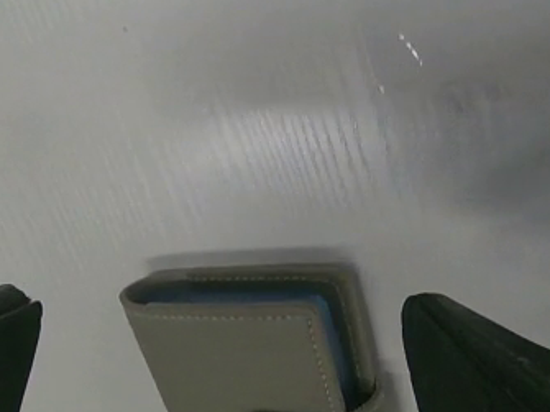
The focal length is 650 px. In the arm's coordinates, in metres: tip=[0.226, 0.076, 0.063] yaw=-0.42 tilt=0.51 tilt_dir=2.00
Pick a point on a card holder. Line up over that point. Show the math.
Card holder: pixel (260, 352)
Where the gripper would land: (292, 191)
Gap right in the picture ≈ 0.000 m
Gap up in the picture ≈ -0.046 m
Picture right, in the arm's axes = (cos(yaw), sin(yaw)) = (cos(-0.42), sin(-0.42)) = (0.913, -0.408)
Picture up, in the arm's axes = (-sin(yaw), cos(yaw)) = (0.408, 0.913)
Move = gap right × picture right + gap up × picture up = 0.000 × (0.913, -0.408) + (-0.046) × (0.408, 0.913) = (-0.019, -0.042) m
Goal = tip + move = (0.226, 0.076) + (-0.019, -0.042) = (0.207, 0.034) m
Length of the move = √((-0.019)² + (-0.042)²) = 0.046 m
Already lined up (within 0.02 m)? 0.046 ≥ 0.02, so no
